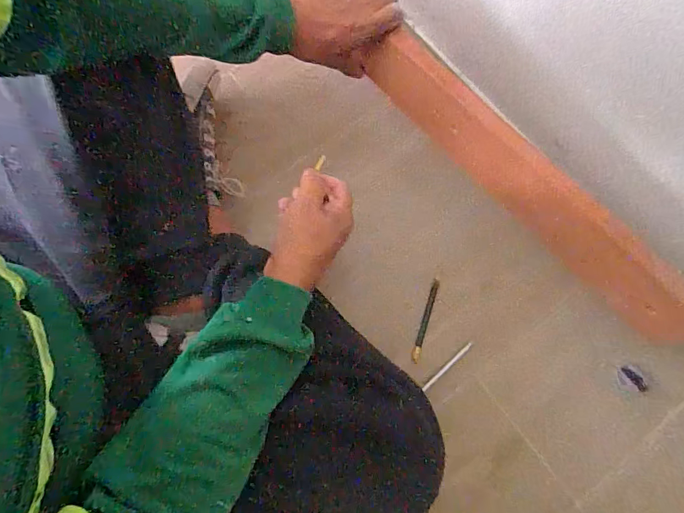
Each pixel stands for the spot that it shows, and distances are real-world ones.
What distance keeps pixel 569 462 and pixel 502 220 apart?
13.34 inches

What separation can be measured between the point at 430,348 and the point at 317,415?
9.60 inches

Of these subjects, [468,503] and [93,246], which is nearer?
[93,246]

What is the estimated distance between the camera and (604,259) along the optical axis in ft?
1.73

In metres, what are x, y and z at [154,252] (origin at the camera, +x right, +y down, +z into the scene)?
(-0.231, -0.005, 0.487)

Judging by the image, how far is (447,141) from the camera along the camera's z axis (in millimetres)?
549

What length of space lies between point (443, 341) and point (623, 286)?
243mm

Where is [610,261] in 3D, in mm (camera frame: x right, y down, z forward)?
(355, 7, 526)

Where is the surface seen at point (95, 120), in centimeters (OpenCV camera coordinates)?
(-26.6, -14.7, 42.6)

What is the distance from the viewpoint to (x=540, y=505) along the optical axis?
523 mm

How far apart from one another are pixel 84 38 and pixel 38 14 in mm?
38

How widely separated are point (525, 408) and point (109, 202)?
1.965 ft

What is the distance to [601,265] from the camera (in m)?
0.53

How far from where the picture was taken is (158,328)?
468 millimetres

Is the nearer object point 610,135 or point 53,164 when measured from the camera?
point 53,164

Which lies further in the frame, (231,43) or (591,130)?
(591,130)

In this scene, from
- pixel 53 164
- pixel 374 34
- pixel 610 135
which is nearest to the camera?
pixel 53 164

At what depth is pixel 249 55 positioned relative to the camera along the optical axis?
1.507 ft

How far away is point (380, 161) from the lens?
61.1 centimetres

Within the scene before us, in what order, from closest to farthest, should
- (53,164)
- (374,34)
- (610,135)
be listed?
(53,164)
(374,34)
(610,135)

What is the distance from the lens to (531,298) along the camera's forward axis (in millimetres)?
559

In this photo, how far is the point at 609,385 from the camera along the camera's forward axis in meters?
0.55

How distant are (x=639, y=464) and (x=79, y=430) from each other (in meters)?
0.68
